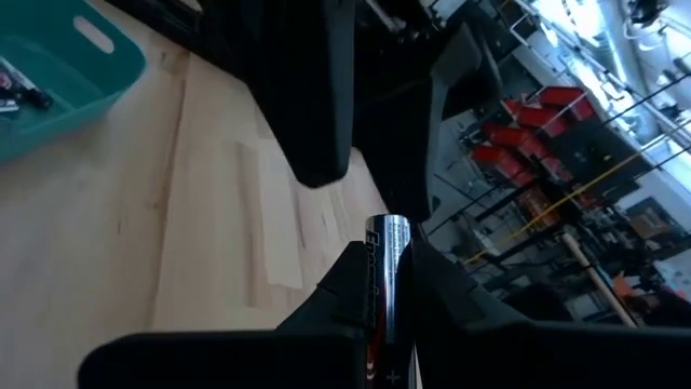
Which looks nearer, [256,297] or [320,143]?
[320,143]

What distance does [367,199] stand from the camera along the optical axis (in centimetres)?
55.1

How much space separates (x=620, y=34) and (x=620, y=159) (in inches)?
78.36

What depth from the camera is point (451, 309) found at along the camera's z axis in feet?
0.212

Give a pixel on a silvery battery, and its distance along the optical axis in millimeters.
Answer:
(382, 283), 93 millimeters

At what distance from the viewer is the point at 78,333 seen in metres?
0.198

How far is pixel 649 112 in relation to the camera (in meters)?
3.700

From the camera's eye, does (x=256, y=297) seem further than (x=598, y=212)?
No

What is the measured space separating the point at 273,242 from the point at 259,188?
68mm

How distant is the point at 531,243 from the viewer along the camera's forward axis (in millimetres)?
3044

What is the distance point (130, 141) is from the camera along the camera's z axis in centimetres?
30.0

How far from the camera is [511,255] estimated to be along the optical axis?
3.102 meters

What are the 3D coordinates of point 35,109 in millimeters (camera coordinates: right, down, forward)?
(-227, -63, 251)

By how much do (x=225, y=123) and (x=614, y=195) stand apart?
12.661ft

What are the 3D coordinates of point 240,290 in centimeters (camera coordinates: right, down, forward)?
(-9.0, 7.8, 29.0)

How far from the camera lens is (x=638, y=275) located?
250.4 centimetres

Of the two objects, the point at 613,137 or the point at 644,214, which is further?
the point at 644,214

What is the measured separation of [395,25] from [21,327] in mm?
238
